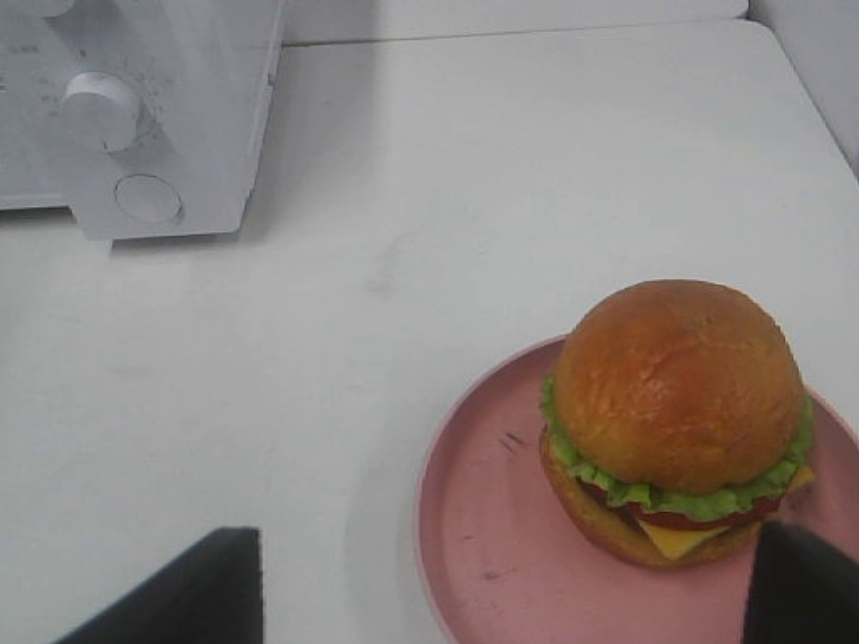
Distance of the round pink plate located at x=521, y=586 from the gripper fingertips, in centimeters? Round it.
25 cm.
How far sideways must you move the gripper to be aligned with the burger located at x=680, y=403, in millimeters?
68 mm right.
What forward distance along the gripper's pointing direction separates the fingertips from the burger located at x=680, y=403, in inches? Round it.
7 in.
